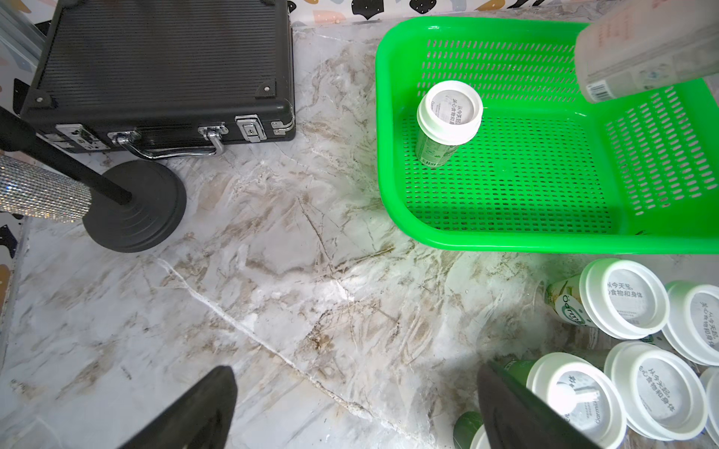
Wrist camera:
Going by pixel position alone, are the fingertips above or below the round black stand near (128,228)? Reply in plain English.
In the picture, the fingertips are below the round black stand near (128,228).
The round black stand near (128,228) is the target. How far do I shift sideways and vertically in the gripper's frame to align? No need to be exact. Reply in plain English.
Aligning the claw with the round black stand near (128,228) in the gripper frame takes 26 centimetres to the left and 4 centimetres down.
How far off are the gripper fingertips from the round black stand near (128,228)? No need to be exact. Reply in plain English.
It's 33 centimetres.
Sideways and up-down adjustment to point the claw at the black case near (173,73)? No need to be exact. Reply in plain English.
The offset is 22 centimetres to the left and 11 centimetres up.
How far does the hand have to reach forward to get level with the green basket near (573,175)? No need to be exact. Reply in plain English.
28 centimetres in the pointing direction.
